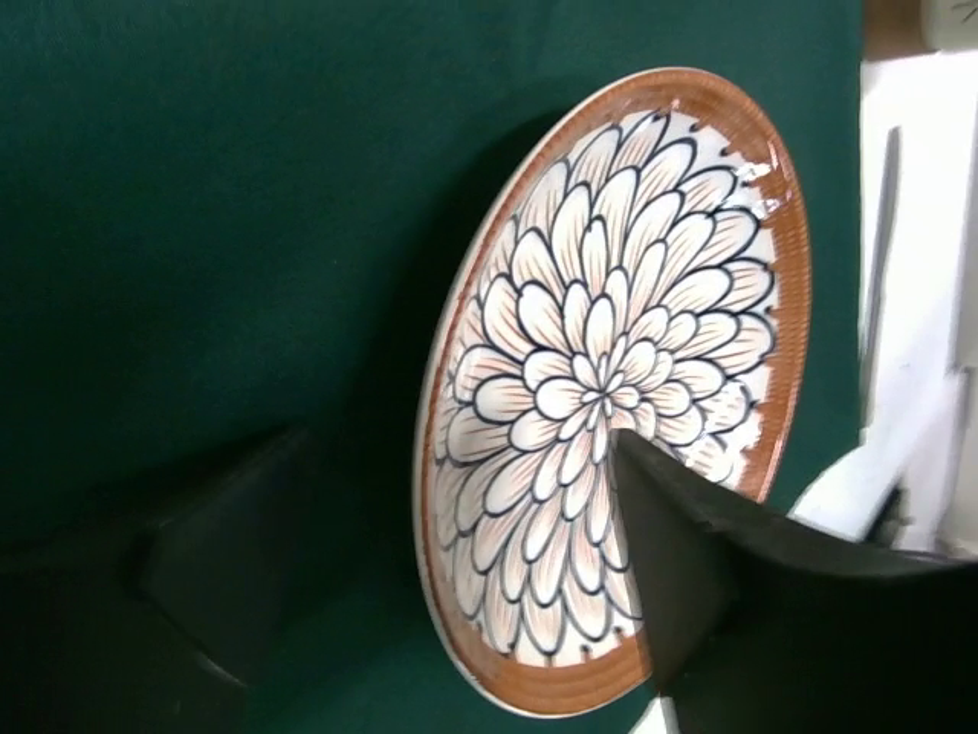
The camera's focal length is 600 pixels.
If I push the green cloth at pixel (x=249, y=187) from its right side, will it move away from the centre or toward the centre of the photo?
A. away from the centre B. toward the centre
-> A. away from the centre
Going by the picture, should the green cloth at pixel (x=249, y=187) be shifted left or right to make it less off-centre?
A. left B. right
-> B. right
